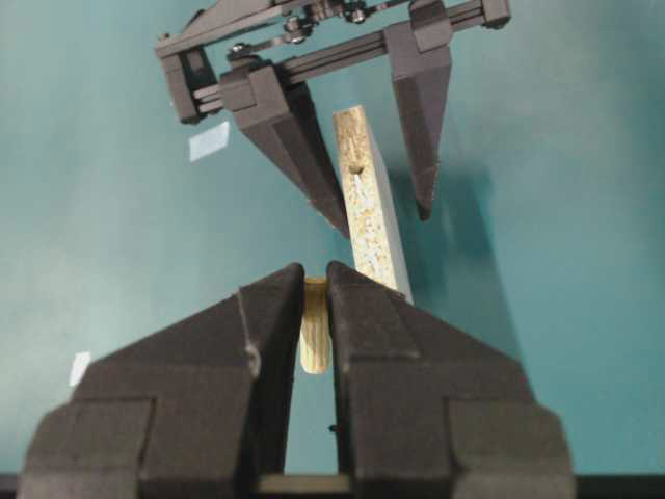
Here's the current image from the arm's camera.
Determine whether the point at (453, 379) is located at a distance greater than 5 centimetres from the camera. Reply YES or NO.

YES

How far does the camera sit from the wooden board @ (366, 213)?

29.2 centimetres

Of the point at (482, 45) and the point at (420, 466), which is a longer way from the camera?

the point at (482, 45)

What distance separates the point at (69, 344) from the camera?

36.2 centimetres

